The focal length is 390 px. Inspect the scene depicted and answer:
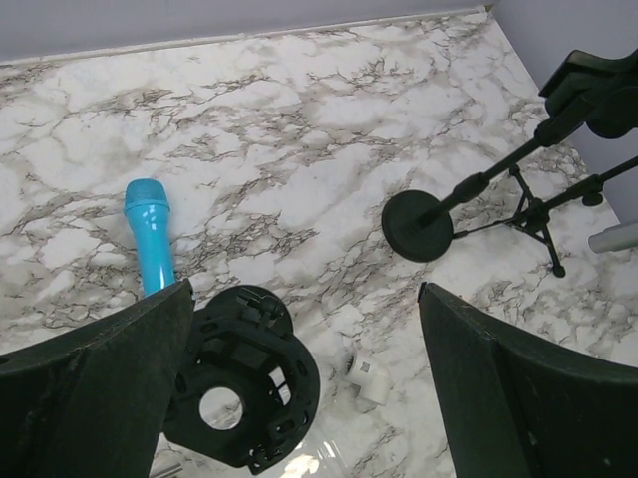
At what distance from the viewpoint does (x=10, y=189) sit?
1.423 ft

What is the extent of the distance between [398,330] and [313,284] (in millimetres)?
127

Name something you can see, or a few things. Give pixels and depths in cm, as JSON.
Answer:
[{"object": "black shock mount", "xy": [244, 378], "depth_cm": 27.0}, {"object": "blue microphone", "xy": [150, 234], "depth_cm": 42.3}]

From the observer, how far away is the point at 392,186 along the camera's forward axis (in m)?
0.582

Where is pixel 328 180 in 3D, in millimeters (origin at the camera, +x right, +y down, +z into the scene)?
(10, -89, 554)

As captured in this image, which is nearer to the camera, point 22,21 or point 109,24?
point 22,21

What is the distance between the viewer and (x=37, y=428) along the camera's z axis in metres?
0.067

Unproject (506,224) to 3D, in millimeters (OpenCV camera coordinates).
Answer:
(289, -30, 606)

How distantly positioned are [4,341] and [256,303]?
0.975 feet

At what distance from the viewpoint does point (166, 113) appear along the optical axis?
51.7 cm

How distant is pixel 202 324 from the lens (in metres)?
0.236

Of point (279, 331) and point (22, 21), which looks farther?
point (22, 21)

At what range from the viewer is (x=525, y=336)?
93 millimetres

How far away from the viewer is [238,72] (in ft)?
1.874

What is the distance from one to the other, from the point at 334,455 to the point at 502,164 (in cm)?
36.7

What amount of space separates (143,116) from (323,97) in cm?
26.1

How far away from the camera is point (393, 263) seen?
0.541 m

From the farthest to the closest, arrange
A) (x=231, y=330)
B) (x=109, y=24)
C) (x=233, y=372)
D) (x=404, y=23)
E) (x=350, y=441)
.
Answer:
(x=404, y=23) → (x=109, y=24) → (x=350, y=441) → (x=233, y=372) → (x=231, y=330)
